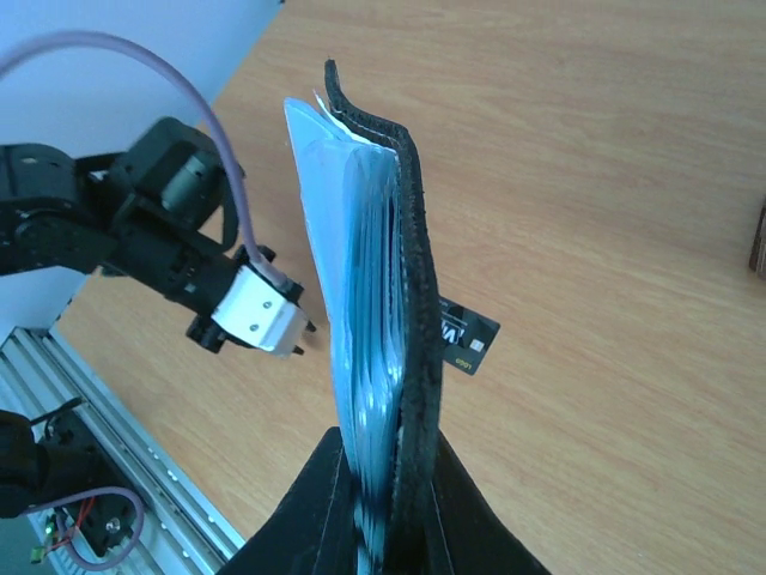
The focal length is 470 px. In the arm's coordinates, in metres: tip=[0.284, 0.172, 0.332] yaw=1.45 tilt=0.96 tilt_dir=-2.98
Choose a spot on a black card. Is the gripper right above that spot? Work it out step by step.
Black card: pixel (469, 332)
Where the gripper would land: (538, 495)
Offset right in the picture ≈ -0.043 m
Offset up in the picture ≈ 0.138 m
Picture right, in the arm's axes = (cos(yaw), sin(yaw)) = (cos(1.45), sin(1.45)) = (0.121, 0.993)
Picture up, in the arm's axes = (-sin(yaw), cos(yaw)) = (-0.993, 0.121)
Move = offset right * picture right + offset up * picture up = -0.043 * (0.121, 0.993) + 0.138 * (-0.993, 0.121) = (-0.142, -0.026) m
Target = tip + move = (0.284, 0.172) + (-0.142, -0.026) = (0.142, 0.146) m
Length of the move = sqrt((-0.142)^2 + (-0.026)^2) = 0.144 m
Lined up (within 0.02 m)? 0.144 >= 0.02, so no
